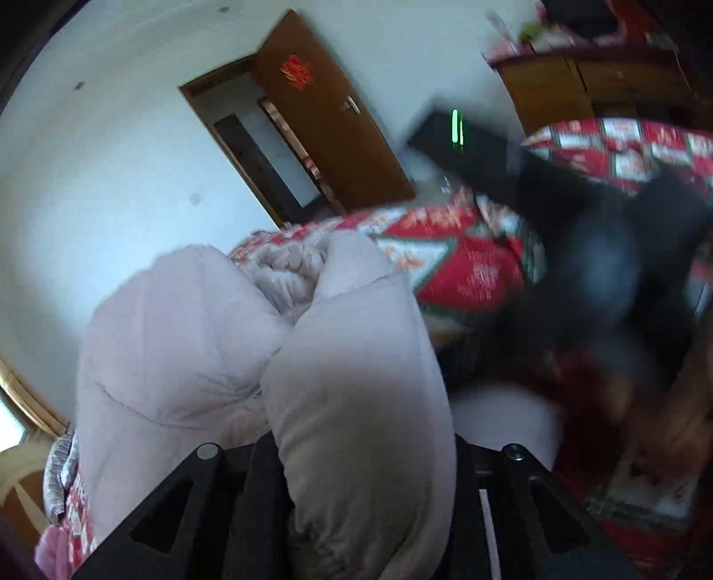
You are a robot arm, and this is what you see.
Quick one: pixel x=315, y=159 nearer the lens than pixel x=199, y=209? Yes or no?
No.
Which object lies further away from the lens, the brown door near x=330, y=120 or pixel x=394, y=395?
brown door near x=330, y=120
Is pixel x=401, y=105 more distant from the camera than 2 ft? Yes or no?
Yes.
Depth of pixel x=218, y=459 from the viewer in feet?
0.2
